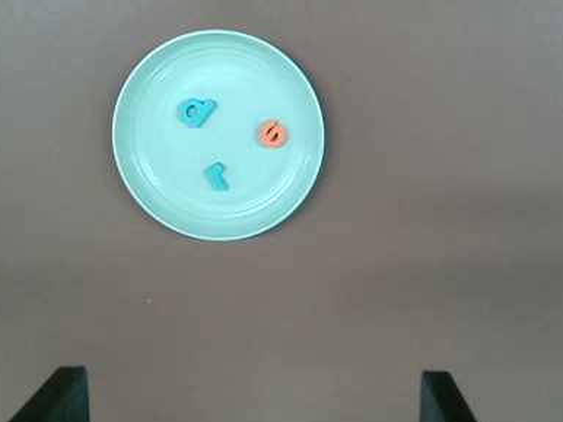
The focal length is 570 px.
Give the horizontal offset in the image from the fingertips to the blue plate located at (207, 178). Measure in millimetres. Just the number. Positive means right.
-73
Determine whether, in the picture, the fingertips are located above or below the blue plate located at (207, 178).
below
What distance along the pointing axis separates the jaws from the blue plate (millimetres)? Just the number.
396
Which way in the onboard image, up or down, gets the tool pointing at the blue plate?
up
